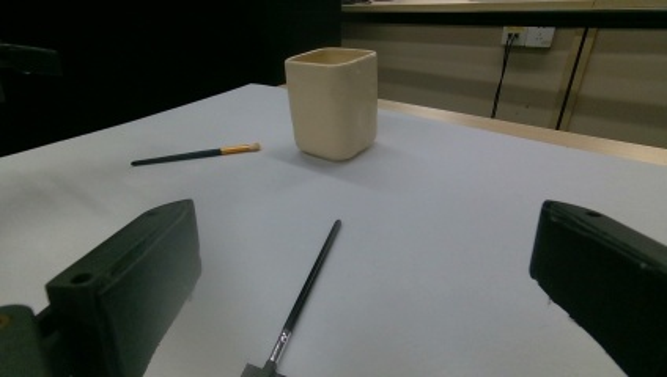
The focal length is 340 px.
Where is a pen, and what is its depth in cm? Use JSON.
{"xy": [241, 148], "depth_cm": 43.4}
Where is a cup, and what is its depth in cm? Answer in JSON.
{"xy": [332, 73], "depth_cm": 33.3}
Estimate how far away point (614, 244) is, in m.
0.063
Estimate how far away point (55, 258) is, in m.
0.280
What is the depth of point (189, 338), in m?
0.208
